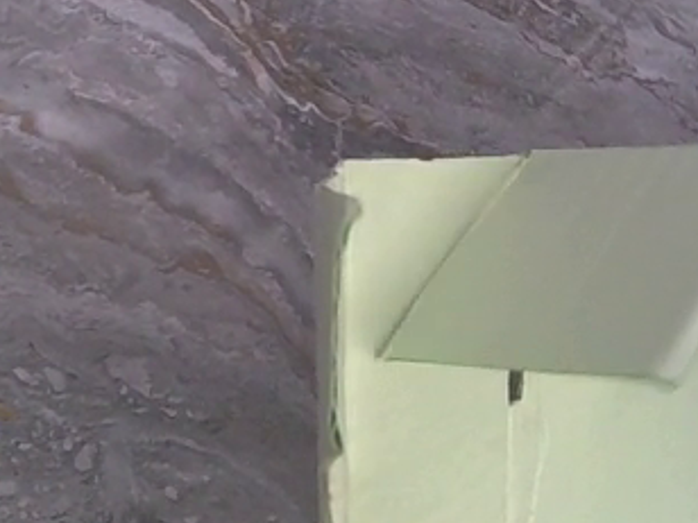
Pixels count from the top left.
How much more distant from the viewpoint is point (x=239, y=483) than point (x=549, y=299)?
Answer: By about 0.080 meters.
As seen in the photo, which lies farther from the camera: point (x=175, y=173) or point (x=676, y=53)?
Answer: Point (x=676, y=53), by depth.
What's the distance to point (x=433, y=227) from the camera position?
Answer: The depth is 0.112 meters.
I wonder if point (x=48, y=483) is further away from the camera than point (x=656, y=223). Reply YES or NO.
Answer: YES
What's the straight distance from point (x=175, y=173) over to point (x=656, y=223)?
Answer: Estimated: 0.136 meters.
